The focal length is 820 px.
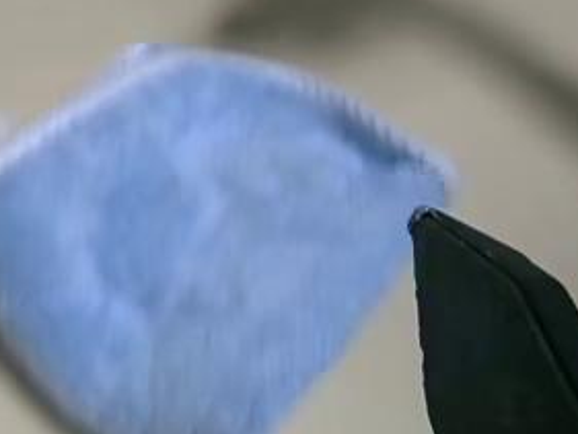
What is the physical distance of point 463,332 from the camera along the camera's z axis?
11.4 centimetres

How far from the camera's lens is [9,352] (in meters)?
0.264

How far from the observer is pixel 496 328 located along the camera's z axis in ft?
0.351

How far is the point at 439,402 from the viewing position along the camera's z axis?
0.118 m

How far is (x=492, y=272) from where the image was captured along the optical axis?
10.9 centimetres

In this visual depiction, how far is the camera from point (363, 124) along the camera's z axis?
35.4 cm

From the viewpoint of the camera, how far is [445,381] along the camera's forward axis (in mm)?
117

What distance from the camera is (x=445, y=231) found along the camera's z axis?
121mm
